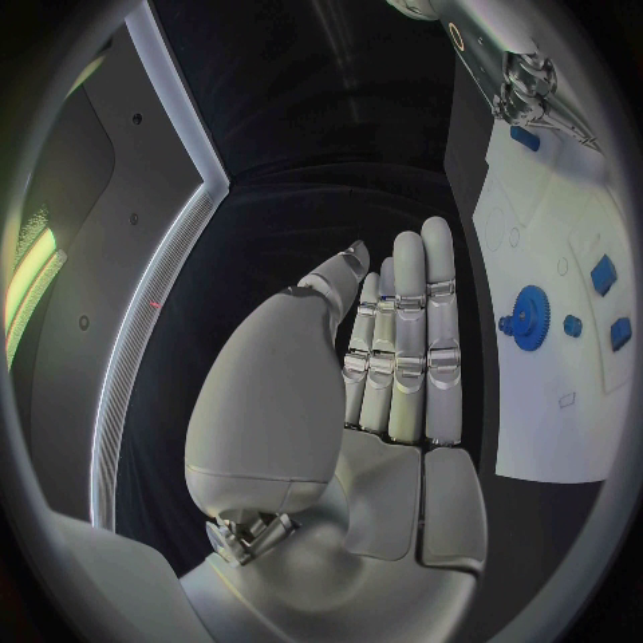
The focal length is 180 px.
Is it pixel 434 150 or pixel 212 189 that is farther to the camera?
pixel 212 189

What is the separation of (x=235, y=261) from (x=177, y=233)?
0.659 meters

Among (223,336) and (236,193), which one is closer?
(223,336)

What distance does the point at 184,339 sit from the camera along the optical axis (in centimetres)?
80.9

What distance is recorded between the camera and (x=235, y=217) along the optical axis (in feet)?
3.212

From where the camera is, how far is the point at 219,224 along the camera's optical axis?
1.028 m

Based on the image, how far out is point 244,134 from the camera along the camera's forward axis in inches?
33.20

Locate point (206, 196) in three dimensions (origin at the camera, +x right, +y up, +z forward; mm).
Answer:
(-876, 757, 1072)

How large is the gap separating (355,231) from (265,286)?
0.403 m

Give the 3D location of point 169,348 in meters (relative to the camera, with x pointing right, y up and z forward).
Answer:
(-0.897, -0.122, 0.828)

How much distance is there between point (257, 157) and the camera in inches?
37.40

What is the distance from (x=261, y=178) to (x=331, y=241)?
0.760 metres

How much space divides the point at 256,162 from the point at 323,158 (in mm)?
488

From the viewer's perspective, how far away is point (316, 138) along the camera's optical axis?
0.762 meters

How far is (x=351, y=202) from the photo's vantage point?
2.382ft

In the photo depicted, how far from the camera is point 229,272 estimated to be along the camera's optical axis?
2.725ft

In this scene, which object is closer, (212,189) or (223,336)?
(223,336)

